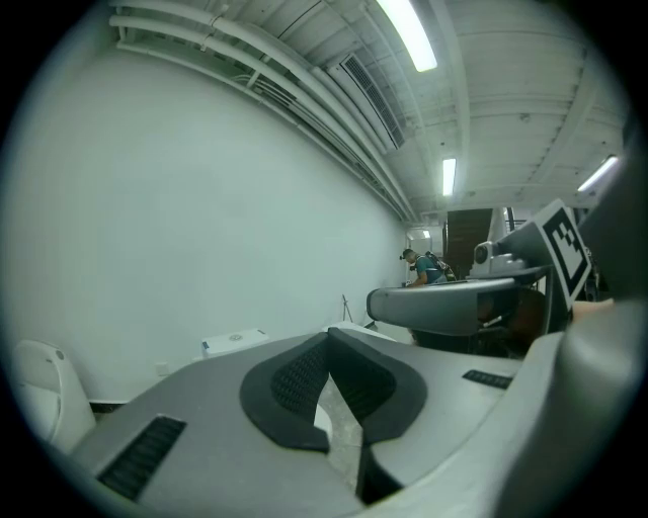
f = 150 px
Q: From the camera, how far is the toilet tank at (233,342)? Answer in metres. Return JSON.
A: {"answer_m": 0.624}
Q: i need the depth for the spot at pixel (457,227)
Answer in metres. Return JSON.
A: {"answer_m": 3.747}
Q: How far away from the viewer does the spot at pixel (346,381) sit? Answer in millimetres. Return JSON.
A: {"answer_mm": 82}
